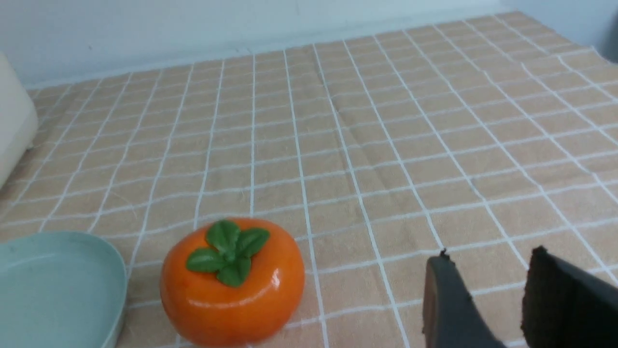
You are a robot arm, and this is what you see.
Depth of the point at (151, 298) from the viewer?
32.5 centimeters
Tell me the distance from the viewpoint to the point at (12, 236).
40.6 centimeters
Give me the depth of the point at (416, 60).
60.8 centimeters
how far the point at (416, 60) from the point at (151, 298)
46.0 centimeters
